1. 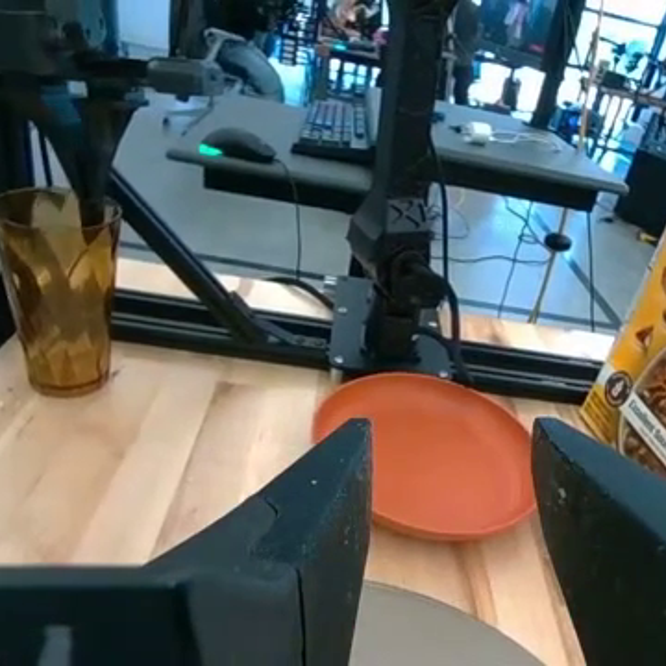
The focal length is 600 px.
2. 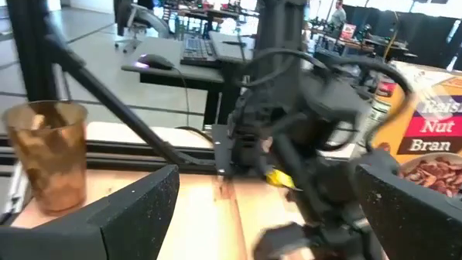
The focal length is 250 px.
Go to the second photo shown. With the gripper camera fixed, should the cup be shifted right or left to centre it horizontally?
Right.

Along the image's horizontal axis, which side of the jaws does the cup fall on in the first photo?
Left.

